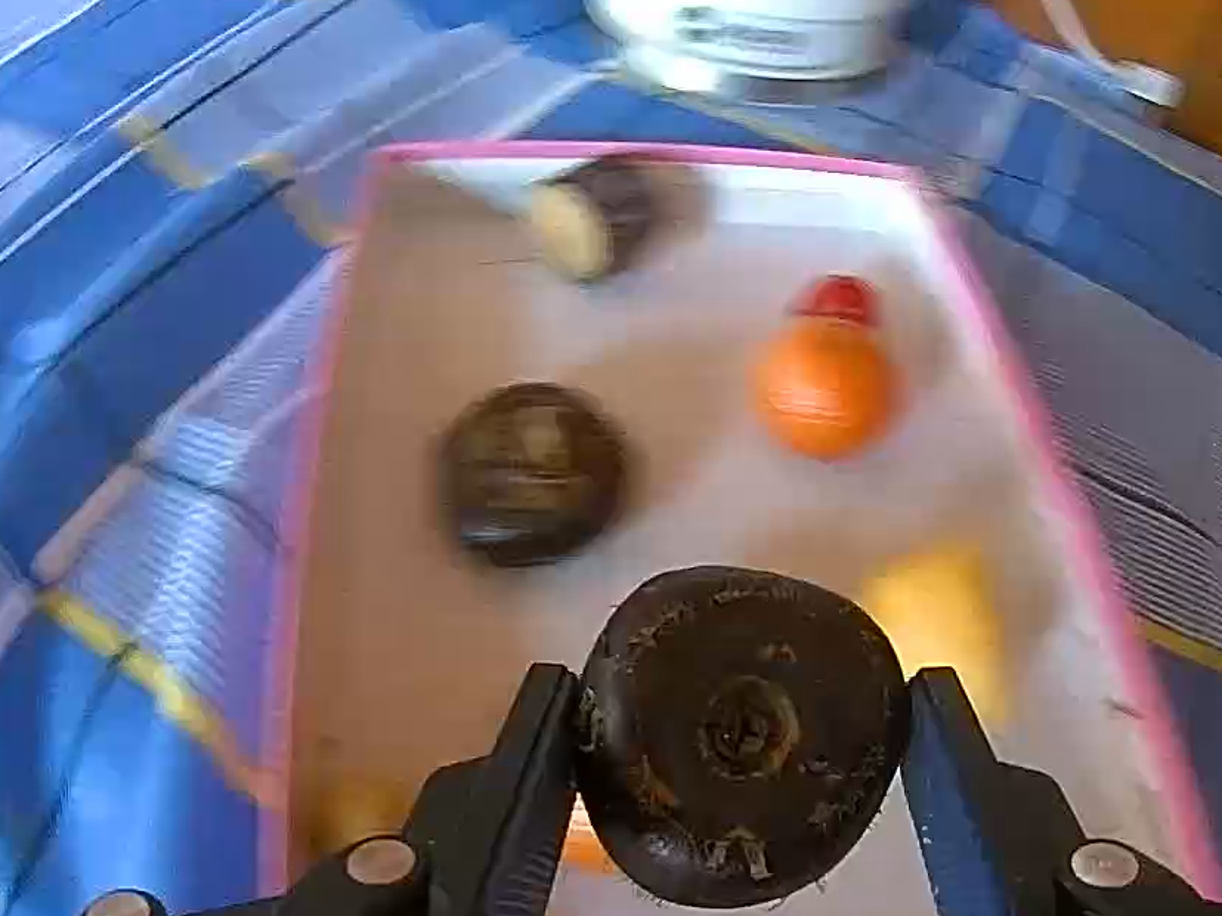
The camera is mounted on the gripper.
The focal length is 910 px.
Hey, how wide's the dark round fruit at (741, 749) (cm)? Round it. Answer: 4
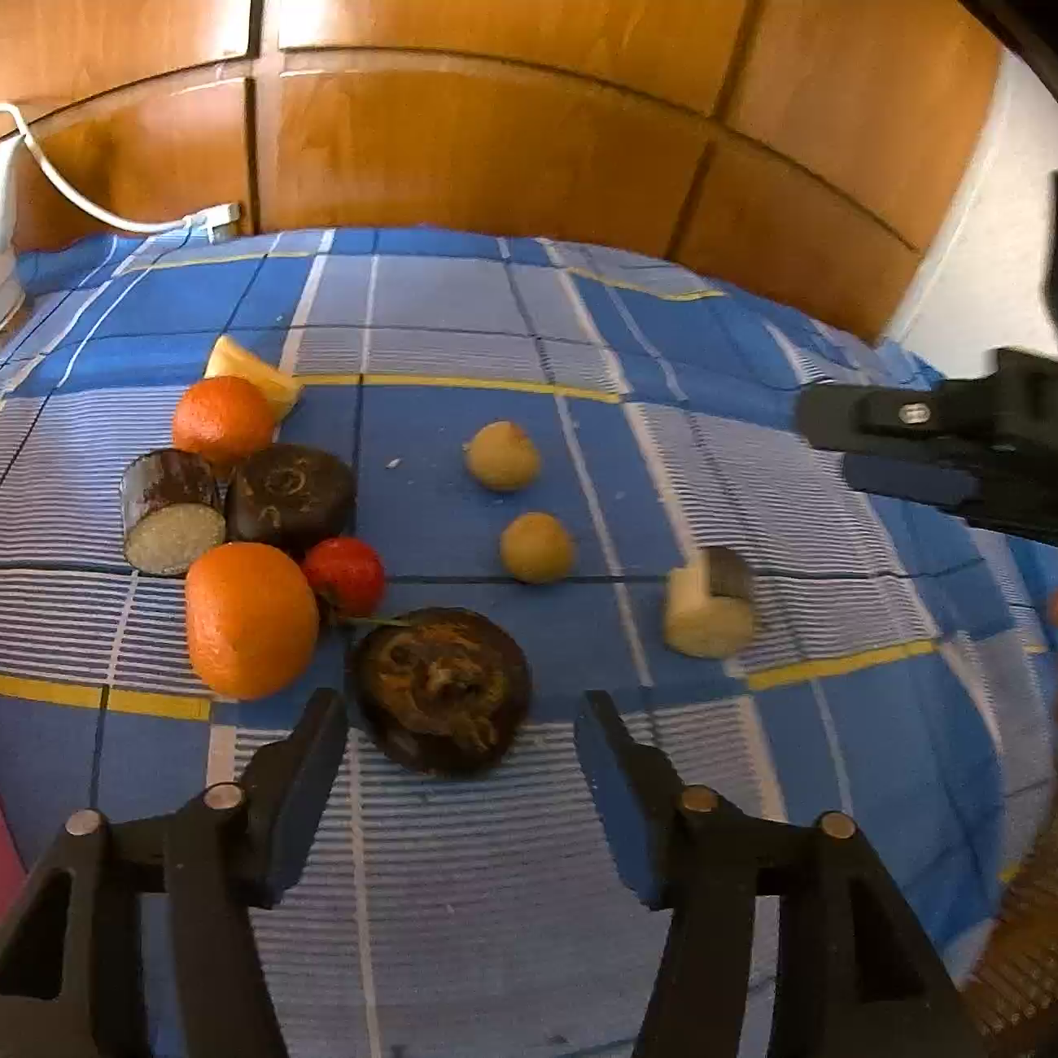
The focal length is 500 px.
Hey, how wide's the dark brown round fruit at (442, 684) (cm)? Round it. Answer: 4
